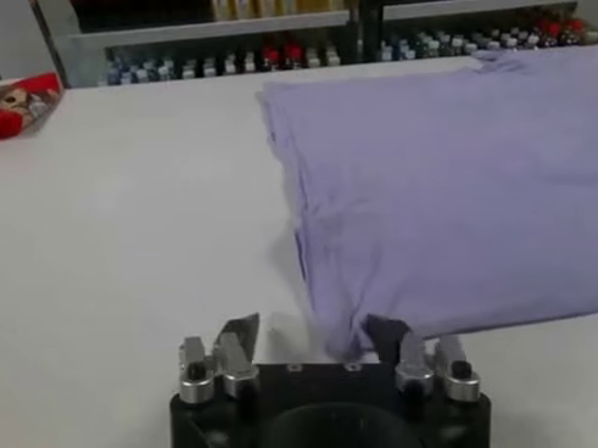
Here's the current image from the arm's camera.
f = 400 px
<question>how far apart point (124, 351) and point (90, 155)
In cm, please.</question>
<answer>28 centimeters</answer>
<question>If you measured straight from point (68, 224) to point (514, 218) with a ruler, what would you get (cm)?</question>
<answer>38 centimeters</answer>
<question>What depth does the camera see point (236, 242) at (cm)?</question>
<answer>32 centimeters</answer>
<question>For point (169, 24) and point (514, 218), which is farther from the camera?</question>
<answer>Point (169, 24)</answer>
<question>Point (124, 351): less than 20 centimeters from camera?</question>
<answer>No</answer>
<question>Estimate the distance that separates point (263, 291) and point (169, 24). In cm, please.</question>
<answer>120 centimeters</answer>
